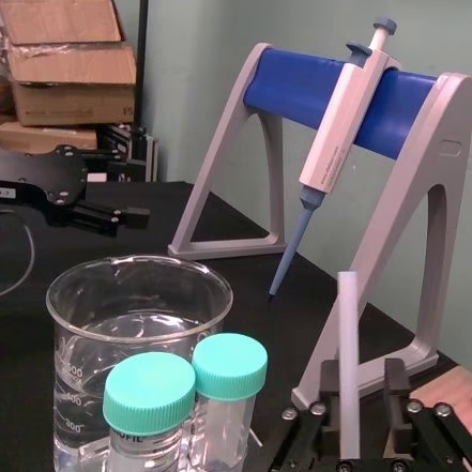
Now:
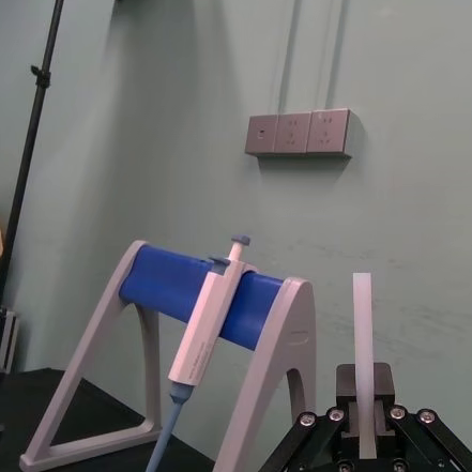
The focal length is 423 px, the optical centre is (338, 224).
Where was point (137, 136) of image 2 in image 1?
out of view
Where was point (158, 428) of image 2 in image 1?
[282, 243]
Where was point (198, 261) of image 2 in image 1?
[327, 60]
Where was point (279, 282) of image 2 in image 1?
[432, 79]
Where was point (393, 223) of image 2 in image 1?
out of view
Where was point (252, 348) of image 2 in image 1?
[393, 156]
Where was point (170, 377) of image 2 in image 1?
[301, 181]
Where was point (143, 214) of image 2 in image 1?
[261, 39]
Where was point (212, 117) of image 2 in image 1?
out of view
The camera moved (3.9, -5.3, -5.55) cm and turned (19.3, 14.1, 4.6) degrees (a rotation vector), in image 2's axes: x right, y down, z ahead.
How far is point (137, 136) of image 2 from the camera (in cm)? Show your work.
In image 1: out of view, so can't triangulate
Estimated depth ≈ 124.0 cm
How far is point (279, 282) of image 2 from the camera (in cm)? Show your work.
In image 1: (432, 79)
Lens distortion: small
With the camera's turn undone = (432, 79) rotated by (-19.3, -14.1, -4.6) degrees = (318, 226)
Parallax in y = 226 - 282 = -56 px
Pixels from centre = 226 - 224 = 2 px
Depth = (focal length · move down - pixels from centre · move ahead) / parallax = (423 · (-5.3) - 2 · (-5.55)) / (-56) = (-2241.9 - (-11.1)) / (-56) = -2230.8 / (-56) = 39.8 cm
